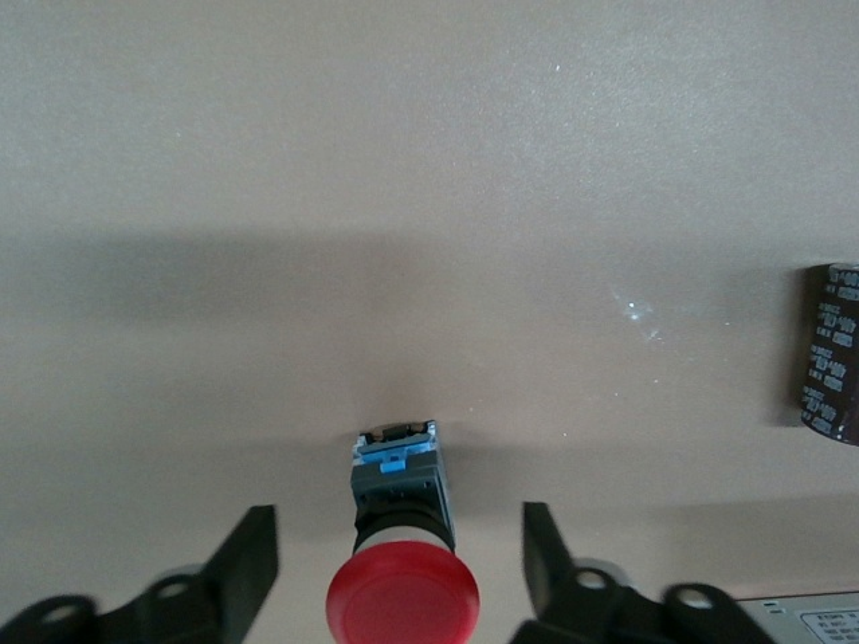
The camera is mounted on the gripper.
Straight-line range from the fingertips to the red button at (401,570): 0.040 meters.
